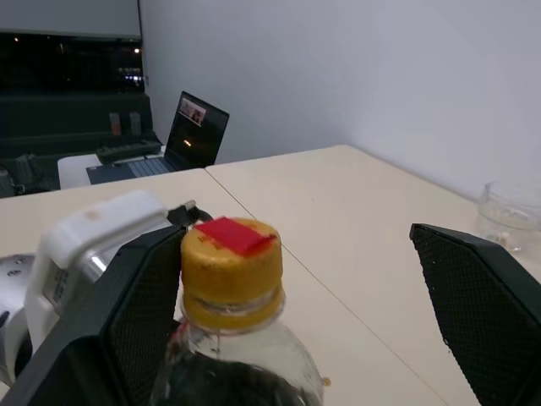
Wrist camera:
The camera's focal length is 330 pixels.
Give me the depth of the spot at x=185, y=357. 0.10 metres
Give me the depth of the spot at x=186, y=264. 0.09 metres
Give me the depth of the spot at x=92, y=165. 0.92 metres
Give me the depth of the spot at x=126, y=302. 0.06 metres
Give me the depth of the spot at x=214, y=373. 0.09 metres
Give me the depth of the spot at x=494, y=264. 0.07 metres
